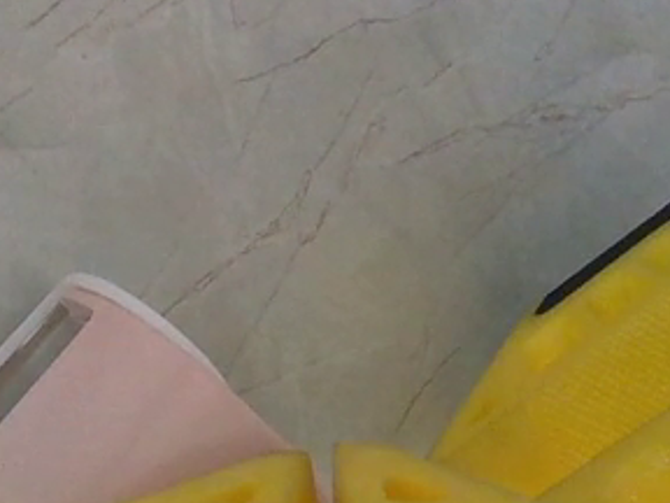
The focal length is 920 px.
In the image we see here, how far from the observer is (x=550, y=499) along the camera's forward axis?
0.343 ft

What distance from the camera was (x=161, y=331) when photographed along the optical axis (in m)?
0.095

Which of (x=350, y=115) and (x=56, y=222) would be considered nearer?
(x=56, y=222)

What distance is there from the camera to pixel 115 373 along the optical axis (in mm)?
92

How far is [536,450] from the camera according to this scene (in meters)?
0.129

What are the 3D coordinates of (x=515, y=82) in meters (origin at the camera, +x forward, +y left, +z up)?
(0.171, -0.034, 0.032)

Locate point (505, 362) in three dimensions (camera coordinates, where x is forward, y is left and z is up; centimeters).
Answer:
(14.1, -2.6, -1.6)

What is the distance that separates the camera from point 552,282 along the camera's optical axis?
177 mm

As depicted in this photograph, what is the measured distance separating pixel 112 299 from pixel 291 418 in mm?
48

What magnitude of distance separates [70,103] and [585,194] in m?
0.108

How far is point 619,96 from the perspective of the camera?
19.2 centimetres

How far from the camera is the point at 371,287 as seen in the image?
14.9 cm

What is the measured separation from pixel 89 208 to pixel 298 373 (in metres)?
0.041

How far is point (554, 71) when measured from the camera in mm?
179

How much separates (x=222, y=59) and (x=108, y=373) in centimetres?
5.6

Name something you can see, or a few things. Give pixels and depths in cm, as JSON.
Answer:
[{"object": "stapler", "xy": [101, 413], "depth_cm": 9.0}]

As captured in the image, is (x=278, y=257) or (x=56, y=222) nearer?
(x=56, y=222)

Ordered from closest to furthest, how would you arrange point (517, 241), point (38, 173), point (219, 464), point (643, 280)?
point (219, 464)
point (38, 173)
point (643, 280)
point (517, 241)
